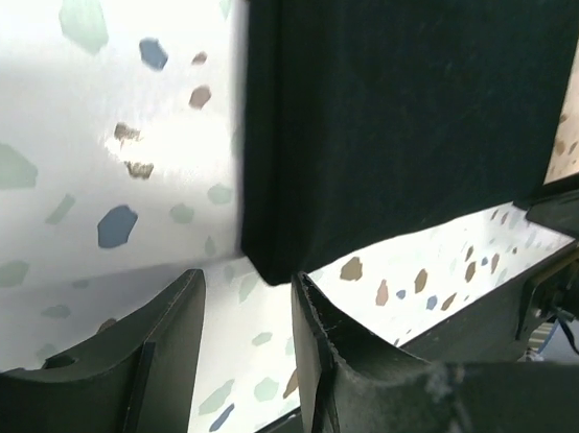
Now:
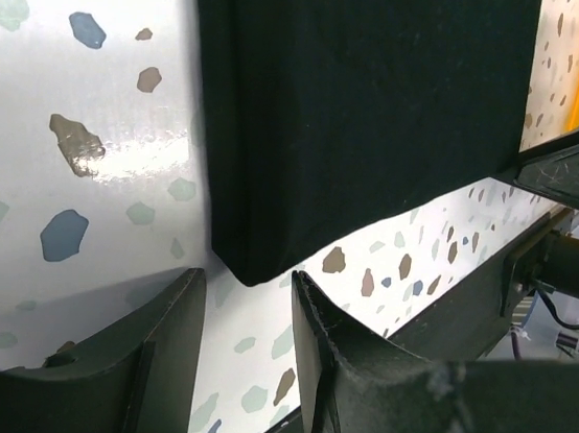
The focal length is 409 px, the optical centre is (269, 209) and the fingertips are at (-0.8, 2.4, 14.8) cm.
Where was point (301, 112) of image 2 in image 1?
[331, 134]
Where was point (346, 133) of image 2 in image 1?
[371, 154]
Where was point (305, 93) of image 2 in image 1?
[336, 117]
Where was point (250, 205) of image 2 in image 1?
[278, 213]
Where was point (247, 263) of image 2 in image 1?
[271, 265]
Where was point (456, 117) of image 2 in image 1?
[481, 143]
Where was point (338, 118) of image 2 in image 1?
[364, 140]
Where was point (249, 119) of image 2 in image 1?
[284, 137]
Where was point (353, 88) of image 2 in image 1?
[381, 113]
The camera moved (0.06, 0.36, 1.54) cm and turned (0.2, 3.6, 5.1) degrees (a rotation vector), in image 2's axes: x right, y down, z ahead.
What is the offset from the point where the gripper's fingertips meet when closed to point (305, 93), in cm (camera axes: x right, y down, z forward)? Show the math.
Same point in image 1: (336, 117)
Lens distortion: small
Corrected for the turn = (336, 117) rotated by (-0.2, -3.6, -5.1) degrees = (302, 115)
Disparity in y = 115 - 93 = 22 px
Pixels from centre = 115 - 209 = -94 px
Depth = (focal length * move down - pixels from centre * move ahead) / disparity = (409 * 0.36 - (-94) * 1.54) / 22 = (147.24 - (-144.76)) / 22 = 292 / 22 = 13.3 cm
Right of the camera = (x - centre x) * depth / focal length = (305 - 269) * 13.3 / 409 = 1.2 cm
Down from the camera = (y - centre y) * depth / focal length = (93 - 209) * 13.3 / 409 = -3.8 cm
From the fingertips = (right, down, depth) - fingertips = (1.2, -3.8, 13.3) - (-0.8, 2.4, 14.8) = (2.0, -6.2, -1.5) cm
Would the fingertips close on that exact spot? no
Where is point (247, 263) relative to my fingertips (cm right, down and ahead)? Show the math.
Same point in image 1: (271, 265)
Lens distortion: small
Corrected for the turn = (271, 265) rotated by (-0.2, -3.6, -5.1) degrees = (250, 267)
Disparity in y = 267 - 263 = 4 px, too small to triangulate
Depth: about 15.3 cm
Right of the camera = (x - centre x) * depth / focal length = (247 - 269) * 15.3 / 409 = -0.8 cm
Down from the camera = (y - centre y) * depth / focal length = (263 - 209) * 15.3 / 409 = 2.0 cm
From the fingertips = (right, down, depth) - fingertips = (-0.8, 2.0, 15.3) - (-0.8, 2.4, 14.8) = (0.0, -0.4, 0.5) cm
Would the fingertips close on that exact spot? maybe
